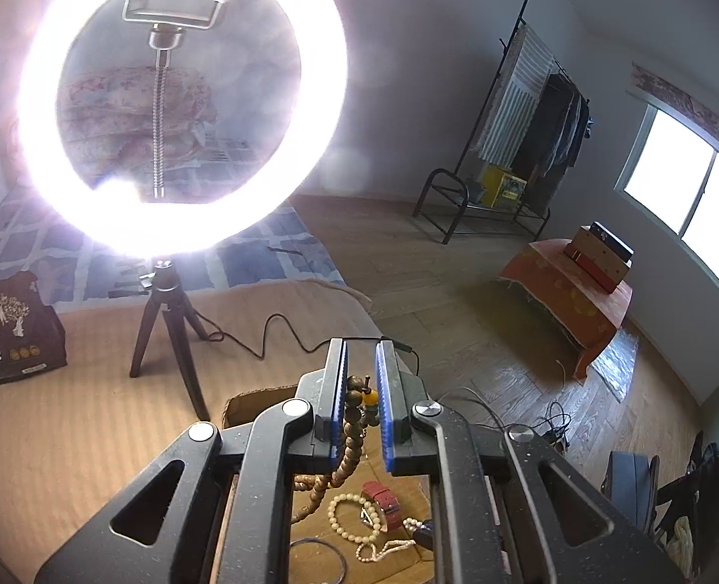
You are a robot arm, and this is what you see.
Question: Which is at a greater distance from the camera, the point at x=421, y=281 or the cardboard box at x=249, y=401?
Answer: the point at x=421, y=281

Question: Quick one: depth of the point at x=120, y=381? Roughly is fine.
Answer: about 299 millimetres

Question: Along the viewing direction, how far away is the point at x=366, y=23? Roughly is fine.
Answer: about 1112 millimetres

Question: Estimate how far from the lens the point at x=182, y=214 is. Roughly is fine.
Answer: about 205 millimetres

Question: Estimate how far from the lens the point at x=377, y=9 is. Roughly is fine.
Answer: about 1064 millimetres

